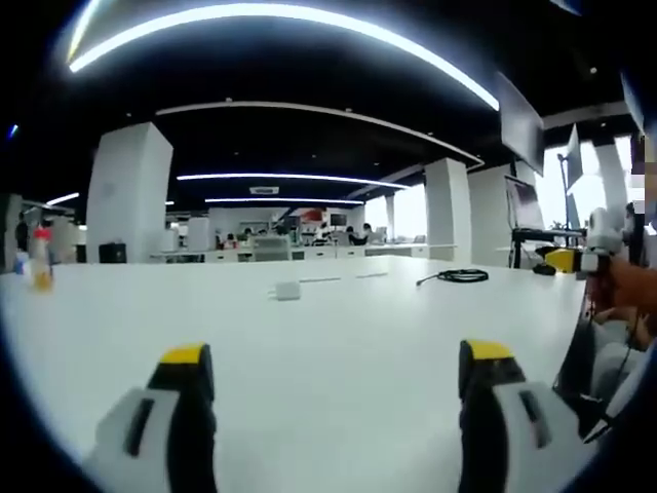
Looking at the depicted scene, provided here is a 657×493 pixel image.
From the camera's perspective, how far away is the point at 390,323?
0.284 meters

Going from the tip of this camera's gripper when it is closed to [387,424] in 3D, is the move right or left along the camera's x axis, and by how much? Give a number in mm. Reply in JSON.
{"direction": "right", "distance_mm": 38}

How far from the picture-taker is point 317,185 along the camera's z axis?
18.326 feet

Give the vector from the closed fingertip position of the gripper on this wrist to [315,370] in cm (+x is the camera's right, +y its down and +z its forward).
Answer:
(-1.3, 6.2, 4.8)

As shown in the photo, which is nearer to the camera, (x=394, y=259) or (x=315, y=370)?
(x=315, y=370)

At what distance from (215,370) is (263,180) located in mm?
5728

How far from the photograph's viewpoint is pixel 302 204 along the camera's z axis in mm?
5832

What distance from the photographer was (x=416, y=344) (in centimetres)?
21.1

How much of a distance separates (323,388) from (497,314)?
285mm

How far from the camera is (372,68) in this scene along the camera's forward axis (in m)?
1.947

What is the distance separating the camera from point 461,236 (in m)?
4.283

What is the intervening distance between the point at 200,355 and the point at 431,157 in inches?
217.87

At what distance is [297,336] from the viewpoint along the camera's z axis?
24.8 cm

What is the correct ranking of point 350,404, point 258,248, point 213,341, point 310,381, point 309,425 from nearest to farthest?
point 309,425
point 350,404
point 310,381
point 213,341
point 258,248

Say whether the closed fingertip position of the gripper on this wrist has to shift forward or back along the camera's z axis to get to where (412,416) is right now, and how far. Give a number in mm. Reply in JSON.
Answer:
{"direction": "back", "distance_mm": 21}

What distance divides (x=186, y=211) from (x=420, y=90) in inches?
244.22

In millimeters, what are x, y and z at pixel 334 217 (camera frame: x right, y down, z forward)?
(42, -796, 5812)

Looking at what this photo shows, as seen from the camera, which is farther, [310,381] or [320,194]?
[320,194]

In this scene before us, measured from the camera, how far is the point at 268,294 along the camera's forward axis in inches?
18.08

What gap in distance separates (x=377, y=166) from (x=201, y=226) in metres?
4.397

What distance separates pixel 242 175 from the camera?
15.768ft

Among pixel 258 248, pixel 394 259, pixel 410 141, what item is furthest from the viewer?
pixel 410 141

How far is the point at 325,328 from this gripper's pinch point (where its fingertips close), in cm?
16.3

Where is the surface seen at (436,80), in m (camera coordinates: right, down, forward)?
(1.412, -2.247, 2.006)

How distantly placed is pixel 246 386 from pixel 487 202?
6096mm

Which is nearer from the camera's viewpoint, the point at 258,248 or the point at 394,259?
the point at 394,259

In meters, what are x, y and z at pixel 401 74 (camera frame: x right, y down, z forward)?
(0.896, -2.222, 2.012)
